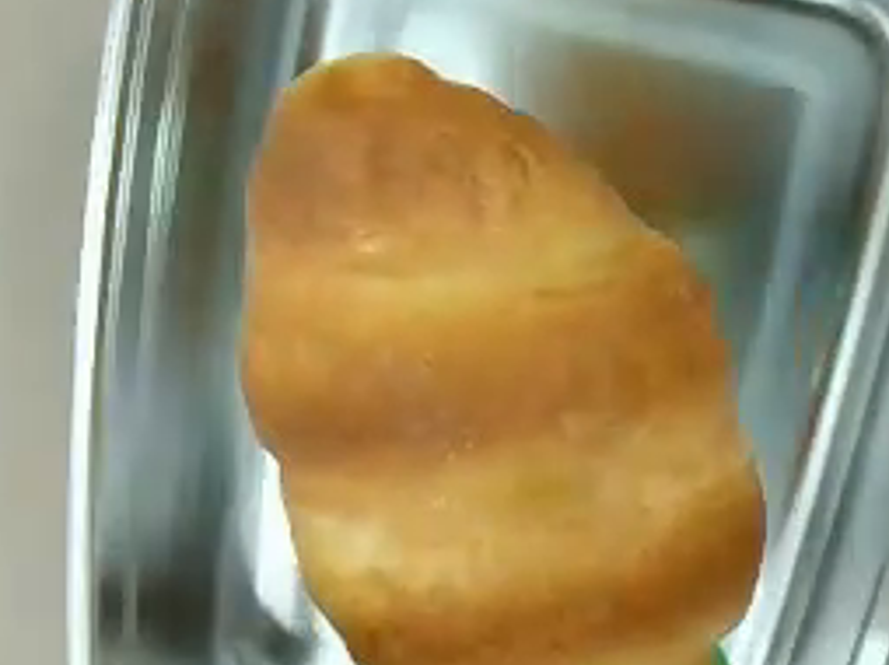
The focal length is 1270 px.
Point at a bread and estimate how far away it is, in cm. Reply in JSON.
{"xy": [488, 379], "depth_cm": 9.6}
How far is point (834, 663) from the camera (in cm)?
19.3
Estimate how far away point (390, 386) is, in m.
0.095
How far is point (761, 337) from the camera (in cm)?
21.5
